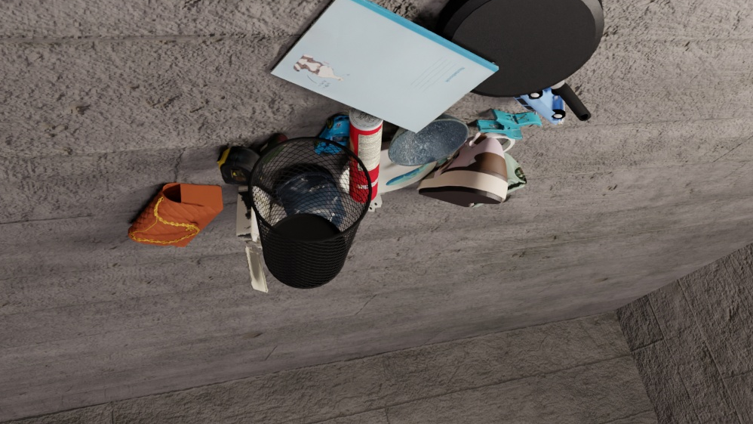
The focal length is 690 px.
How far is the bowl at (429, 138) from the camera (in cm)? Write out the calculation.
Edge pixels: (388, 154), (468, 129)
Real size across the line of sight ≈ 13.8 cm
Size in pixels = √((468 - 388)² + (154 - 129)²) = 84 px
Distance = focal length × real size / size in pixels = 690 × 13.8 / 84 = 113.4 cm
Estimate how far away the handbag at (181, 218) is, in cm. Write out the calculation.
Edge pixels: (128, 237), (220, 187)
Real size across the line of sight ≈ 18.5 cm
Size in pixels = √((220 - 128)² + (237 - 187)²) = 105 px
Distance = focal length × real size / size in pixels = 690 × 18.5 / 105 = 121.6 cm
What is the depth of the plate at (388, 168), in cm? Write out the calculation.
Edge pixels: (339, 180), (437, 162)
Real size across the line of sight ≈ 17.9 cm
Size in pixels = √((437 - 339)² + (180 - 162)²) = 100 px
Distance = focal length × real size / size in pixels = 690 × 17.9 / 100 = 123.5 cm
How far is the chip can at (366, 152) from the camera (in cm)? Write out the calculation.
Edge pixels: (370, 114), (370, 208)
Real size across the line of sight ≈ 15.2 cm
Size in pixels = 208 - 114 = 94 px
Distance = focal length × real size / size in pixels = 690 × 15.2 / 94 = 111.6 cm
